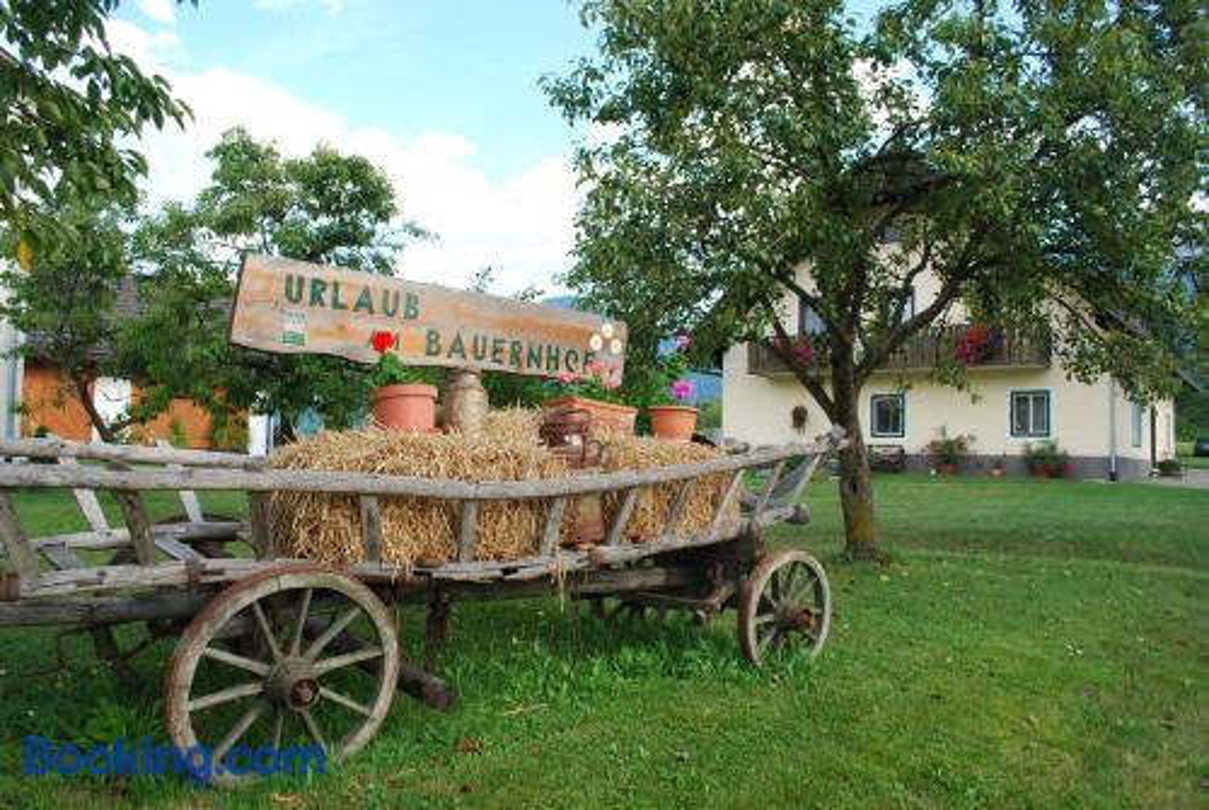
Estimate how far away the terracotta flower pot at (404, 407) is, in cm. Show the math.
Endpoints: (372, 407), (436, 407)
Actual size: about 31.3 cm
Size in the image = 436 - 372 = 64 px
Focal length: about 1020 px
Distance from the camera = focal length * actual size / size in the image = 1020 * 31.3 / 64 = 498.8 cm
